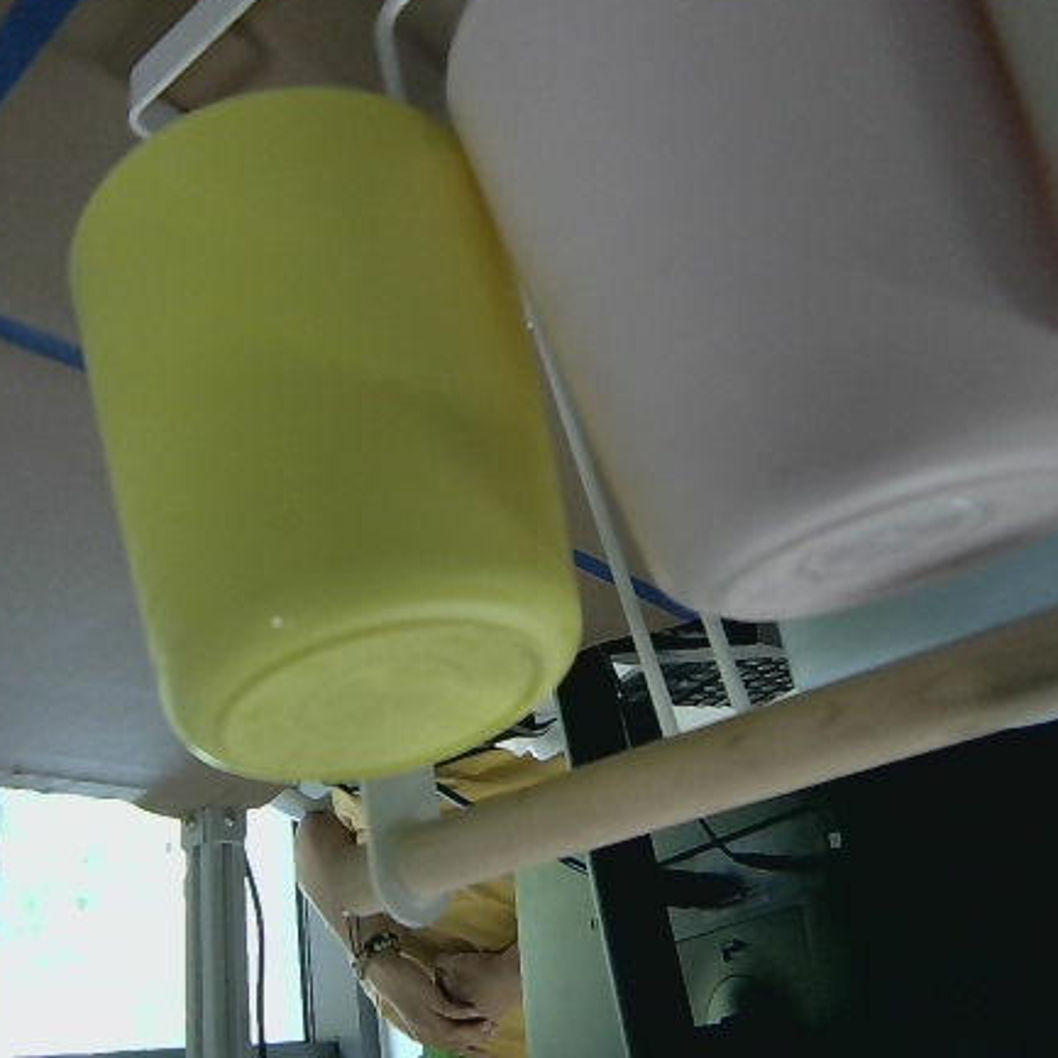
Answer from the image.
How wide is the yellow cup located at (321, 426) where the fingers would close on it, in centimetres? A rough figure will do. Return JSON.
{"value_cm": 6}
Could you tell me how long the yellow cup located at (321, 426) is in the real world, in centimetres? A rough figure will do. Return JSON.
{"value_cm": 10}
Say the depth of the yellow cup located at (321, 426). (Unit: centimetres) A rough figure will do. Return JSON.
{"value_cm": 14}
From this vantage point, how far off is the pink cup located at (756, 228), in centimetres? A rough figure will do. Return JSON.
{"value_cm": 12}
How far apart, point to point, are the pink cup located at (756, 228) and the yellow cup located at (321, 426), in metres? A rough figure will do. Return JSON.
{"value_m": 0.06}
